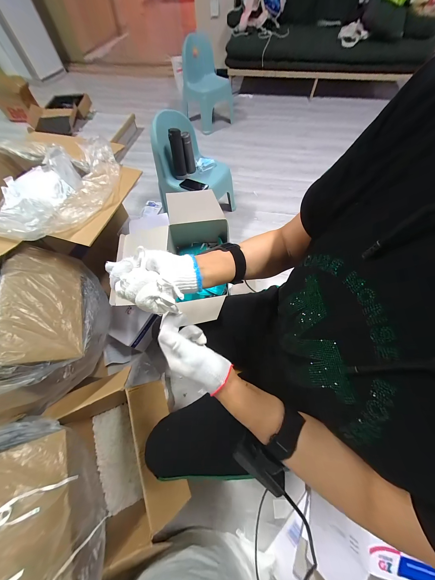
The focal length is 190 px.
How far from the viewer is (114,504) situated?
70.2 cm

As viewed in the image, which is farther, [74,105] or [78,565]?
[74,105]

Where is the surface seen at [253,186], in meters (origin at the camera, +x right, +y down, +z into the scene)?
(0.310, -0.906, 1.664)

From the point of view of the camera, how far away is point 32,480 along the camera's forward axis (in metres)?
0.432

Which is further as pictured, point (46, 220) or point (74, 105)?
point (74, 105)

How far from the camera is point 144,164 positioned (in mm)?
1798

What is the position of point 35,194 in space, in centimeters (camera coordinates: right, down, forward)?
(-77.7, -40.8, 81.1)

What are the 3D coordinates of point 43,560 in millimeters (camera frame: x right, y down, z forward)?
(-336, 522, 382)

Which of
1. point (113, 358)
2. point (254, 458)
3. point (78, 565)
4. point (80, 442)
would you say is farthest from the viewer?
point (113, 358)

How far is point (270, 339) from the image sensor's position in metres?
0.547

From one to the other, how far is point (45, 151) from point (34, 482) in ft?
3.821

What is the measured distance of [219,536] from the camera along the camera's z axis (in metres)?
0.684

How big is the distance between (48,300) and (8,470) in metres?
0.413

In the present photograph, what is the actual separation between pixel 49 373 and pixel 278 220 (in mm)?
1502

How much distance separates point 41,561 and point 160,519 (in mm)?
226

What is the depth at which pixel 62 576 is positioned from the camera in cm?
39.3

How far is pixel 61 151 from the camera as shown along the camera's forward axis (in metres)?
0.778

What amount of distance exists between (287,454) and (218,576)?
1.499 ft

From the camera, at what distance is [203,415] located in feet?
1.653

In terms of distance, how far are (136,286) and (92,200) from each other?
1.974 feet

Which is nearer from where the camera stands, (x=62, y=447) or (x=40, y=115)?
(x=62, y=447)

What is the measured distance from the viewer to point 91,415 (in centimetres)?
81.2

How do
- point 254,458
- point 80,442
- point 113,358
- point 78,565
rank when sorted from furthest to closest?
point 113,358
point 80,442
point 78,565
point 254,458
